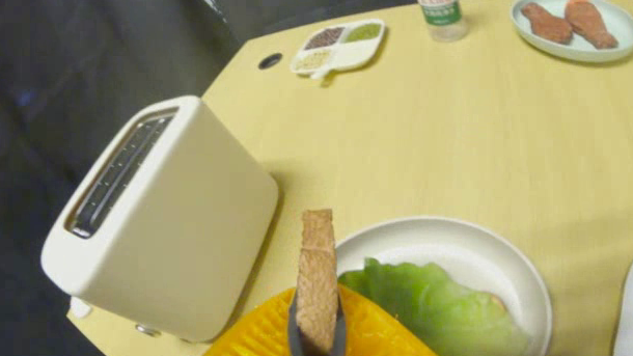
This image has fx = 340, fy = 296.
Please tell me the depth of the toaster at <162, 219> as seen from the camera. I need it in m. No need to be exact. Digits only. 0.23
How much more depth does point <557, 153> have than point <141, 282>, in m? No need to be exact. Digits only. 0.06
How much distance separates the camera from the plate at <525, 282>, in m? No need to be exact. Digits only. 0.20
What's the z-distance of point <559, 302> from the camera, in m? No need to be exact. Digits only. 0.20
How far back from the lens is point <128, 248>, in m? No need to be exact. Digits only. 0.20
